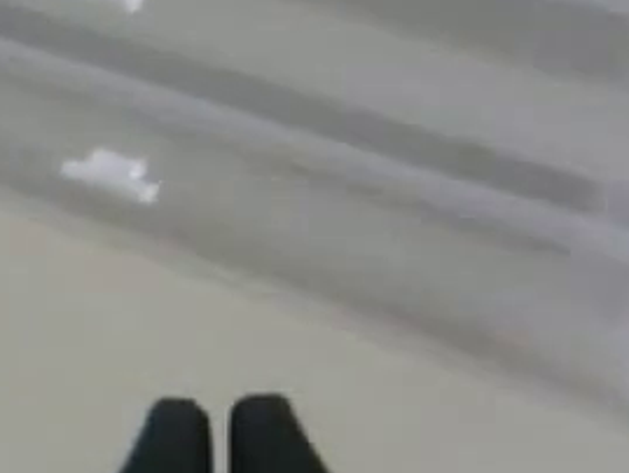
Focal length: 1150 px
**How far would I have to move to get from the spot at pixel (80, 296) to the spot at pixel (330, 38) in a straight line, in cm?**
12.4 cm

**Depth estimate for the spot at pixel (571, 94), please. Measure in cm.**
Approximately 28.8 cm.

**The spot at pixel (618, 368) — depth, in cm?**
Estimated at 35.6 cm.

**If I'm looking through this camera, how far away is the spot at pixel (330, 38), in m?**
Its depth is about 0.300 m.

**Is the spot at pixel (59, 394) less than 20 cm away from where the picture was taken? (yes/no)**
no

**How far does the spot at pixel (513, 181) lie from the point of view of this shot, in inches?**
12.2 in.

